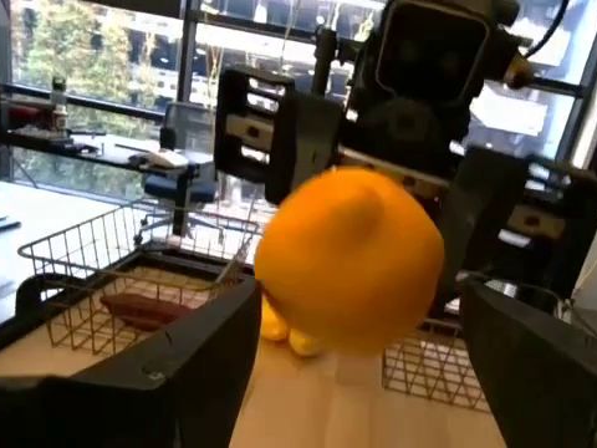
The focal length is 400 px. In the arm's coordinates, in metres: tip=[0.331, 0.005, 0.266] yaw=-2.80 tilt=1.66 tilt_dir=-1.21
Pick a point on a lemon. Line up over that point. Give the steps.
Lemon: at (350, 266)
Spot straight below the gripper: (365, 298)
Gap right in the image ≈ -0.007 m
Gap up in the image ≈ -0.011 m, after correcting for the viewing angle (in raw pixels, the point is above the landing spot)
Image right, in the arm's axes = (cos(yaw), sin(yaw)) = (cos(-2.80), sin(-2.80)) = (-0.942, -0.335)
Image up, in the arm's axes = (-sin(yaw), cos(yaw)) = (0.335, -0.942)
Move = gap right × image right + gap up × image up = -0.007 × (-0.942, -0.335) + (-0.011) × (0.335, -0.942) = (0.003, 0.013) m
Goal = tip + move = (0.331, 0.005) + (0.003, 0.013) = (0.334, 0.018) m
Distance to move = √(0.003² + 0.013²) = 0.013 m
Lined up to begin with (within 0.02 m)? 0.013 < 0.02, so yes
